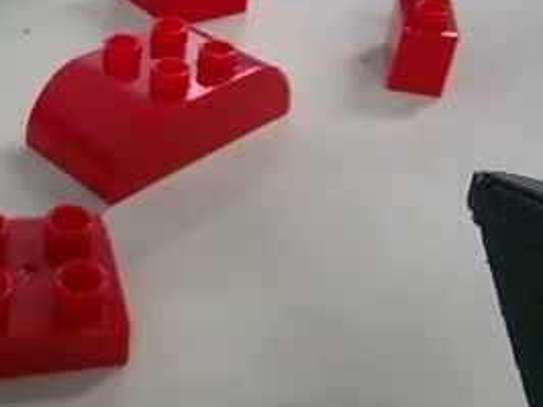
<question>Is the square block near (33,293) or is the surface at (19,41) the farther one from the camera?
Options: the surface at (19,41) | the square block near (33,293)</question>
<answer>the surface at (19,41)</answer>
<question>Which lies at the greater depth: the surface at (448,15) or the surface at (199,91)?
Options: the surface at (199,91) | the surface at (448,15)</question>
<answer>the surface at (448,15)</answer>
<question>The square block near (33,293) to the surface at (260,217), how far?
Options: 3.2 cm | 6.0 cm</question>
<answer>6.0 cm</answer>
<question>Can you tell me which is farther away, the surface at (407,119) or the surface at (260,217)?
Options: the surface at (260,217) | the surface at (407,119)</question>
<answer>the surface at (407,119)</answer>
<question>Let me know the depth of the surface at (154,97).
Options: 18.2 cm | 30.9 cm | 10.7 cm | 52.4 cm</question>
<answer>18.2 cm</answer>
